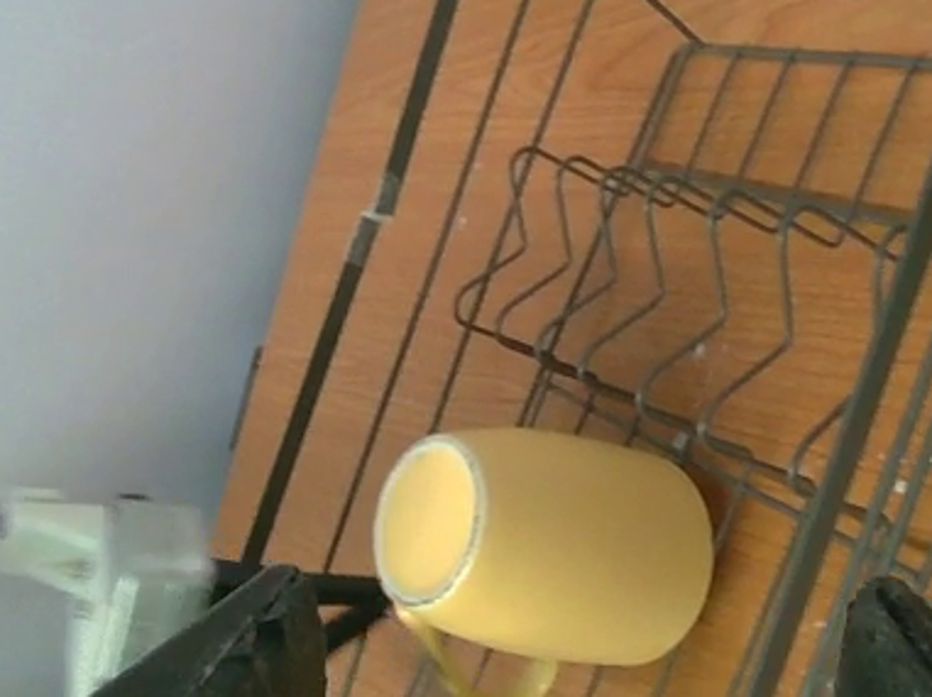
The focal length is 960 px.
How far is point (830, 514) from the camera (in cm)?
20.7
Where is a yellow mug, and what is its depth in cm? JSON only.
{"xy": [536, 544], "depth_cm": 30.2}
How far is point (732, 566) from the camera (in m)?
0.36
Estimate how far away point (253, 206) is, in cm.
79.1
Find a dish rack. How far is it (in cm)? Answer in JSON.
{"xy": [793, 108], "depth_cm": 39.8}
